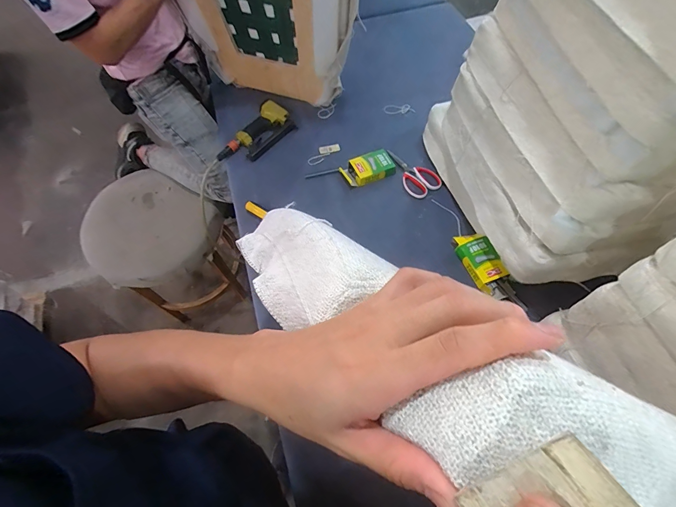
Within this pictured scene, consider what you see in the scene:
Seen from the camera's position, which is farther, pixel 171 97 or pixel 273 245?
pixel 171 97

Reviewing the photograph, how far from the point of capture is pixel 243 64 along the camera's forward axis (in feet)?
3.613

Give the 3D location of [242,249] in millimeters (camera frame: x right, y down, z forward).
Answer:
(-127, -5, 455)

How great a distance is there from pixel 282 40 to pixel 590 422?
43.33 inches

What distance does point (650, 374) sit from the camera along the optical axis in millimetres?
553

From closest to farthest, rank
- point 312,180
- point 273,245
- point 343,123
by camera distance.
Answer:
point 273,245, point 312,180, point 343,123

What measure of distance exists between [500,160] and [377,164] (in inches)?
13.52

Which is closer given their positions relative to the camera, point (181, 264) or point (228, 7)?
point (228, 7)

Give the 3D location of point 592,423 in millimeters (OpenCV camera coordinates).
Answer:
(115, 77, 156)

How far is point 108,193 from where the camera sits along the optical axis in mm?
1261

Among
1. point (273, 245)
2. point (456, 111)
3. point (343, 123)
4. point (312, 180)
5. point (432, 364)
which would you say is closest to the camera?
point (432, 364)

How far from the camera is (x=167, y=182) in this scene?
124.2 centimetres

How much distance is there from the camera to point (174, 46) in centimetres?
97.5

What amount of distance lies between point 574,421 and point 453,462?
0.056 meters

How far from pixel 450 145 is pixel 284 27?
1.825ft

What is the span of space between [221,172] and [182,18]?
0.425m

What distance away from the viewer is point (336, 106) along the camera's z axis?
114.5 cm

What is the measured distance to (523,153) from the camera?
0.665 meters

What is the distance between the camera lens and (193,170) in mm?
1172

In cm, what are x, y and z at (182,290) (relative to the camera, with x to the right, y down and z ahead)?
(-71.0, 16.9, 157.3)

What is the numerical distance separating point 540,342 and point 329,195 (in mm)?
882

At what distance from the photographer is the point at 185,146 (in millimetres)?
1106
